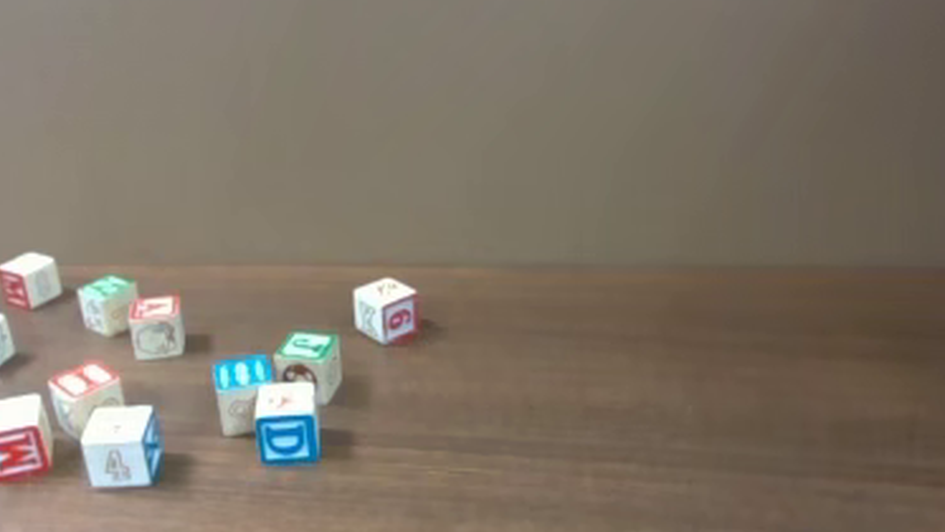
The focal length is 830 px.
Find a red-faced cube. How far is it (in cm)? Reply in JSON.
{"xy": [16, 434], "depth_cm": 41.0}
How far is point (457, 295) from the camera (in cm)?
58.2
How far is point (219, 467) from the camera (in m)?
0.42
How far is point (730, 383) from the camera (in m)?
0.46
